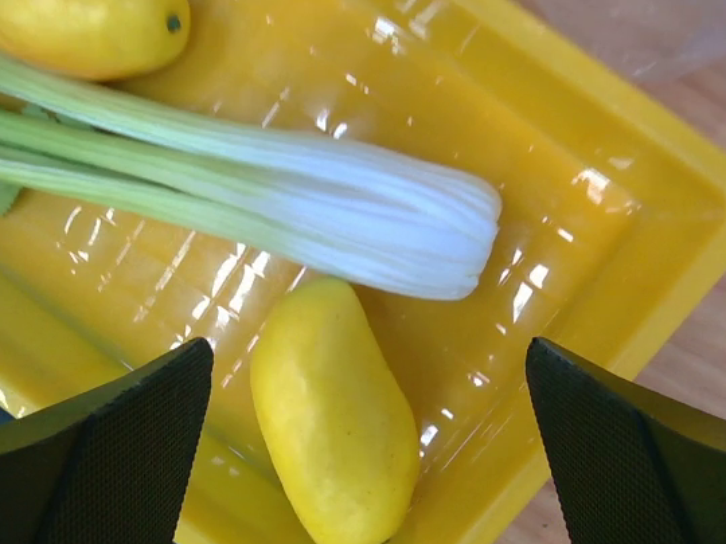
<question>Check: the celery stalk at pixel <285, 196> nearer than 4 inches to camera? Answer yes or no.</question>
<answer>No</answer>
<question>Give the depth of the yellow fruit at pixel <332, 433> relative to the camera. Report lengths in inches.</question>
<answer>Looks like 8.0 inches.</answer>
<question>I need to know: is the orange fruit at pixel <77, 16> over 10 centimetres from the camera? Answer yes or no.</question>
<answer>Yes</answer>
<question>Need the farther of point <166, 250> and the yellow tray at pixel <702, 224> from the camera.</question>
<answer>Farther: point <166, 250></answer>
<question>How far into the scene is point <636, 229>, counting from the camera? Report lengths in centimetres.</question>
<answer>22.8 centimetres, roughly.</answer>
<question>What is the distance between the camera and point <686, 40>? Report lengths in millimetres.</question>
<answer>It's about 228 millimetres away.</answer>
